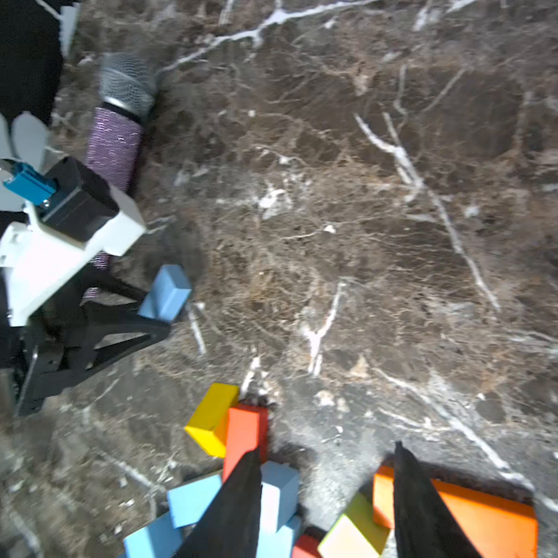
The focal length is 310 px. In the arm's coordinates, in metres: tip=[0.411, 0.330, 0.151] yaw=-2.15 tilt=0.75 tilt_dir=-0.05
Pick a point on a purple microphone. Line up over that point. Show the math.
Purple microphone: at (115, 140)
Spot straight below the gripper: (405, 398)
Offset right in the image ≈ -0.273 m
Offset up in the image ≈ 0.220 m
Image right, in the arm's axes = (cos(yaw), sin(yaw)) = (cos(-2.15), sin(-2.15)) = (-0.547, -0.837)
Image up, in the arm's axes = (-sin(yaw), cos(yaw)) = (0.837, -0.547)
Move = offset right × image right + offset up × image up = -0.273 × (-0.547, -0.837) + 0.220 × (0.837, -0.547) = (0.333, 0.108) m
Target = tip + move = (0.411, 0.330) + (0.333, 0.108) = (0.744, 0.438) m
Length of the move = √(0.333² + 0.108²) = 0.350 m
Lined up before moving (within 0.02 m)? 0.350 ≥ 0.02, so no
